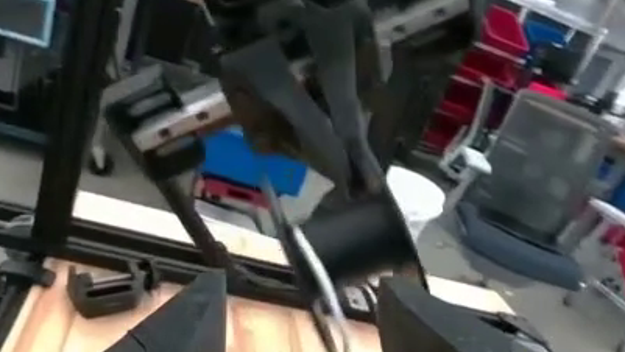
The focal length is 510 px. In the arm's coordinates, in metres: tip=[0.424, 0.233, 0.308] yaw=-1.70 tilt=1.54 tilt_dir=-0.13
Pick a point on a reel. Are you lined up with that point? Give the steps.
Reel: at (357, 237)
Spot straight below the gripper: below the picture
Gap right in the picture ≈ 0.019 m
Gap up in the picture ≈ 0.040 m
Picture right, in the arm's axes = (cos(yaw), sin(yaw)) = (cos(-1.70), sin(-1.70)) = (-0.129, -0.992)
Picture up, in the arm's axes = (-sin(yaw), cos(yaw)) = (0.992, -0.129)
Move = gap right × picture right + gap up × picture up = 0.019 × (-0.129, -0.992) + 0.040 × (0.992, -0.129) = (0.037, -0.024) m
New position = tip + move = (0.424, 0.233) + (0.037, -0.024) = (0.461, 0.209) m
Length of the move = √(0.037² + (-0.024)²) = 0.044 m
Lined up (within 0.02 m)? 0.044 ≥ 0.02, so no
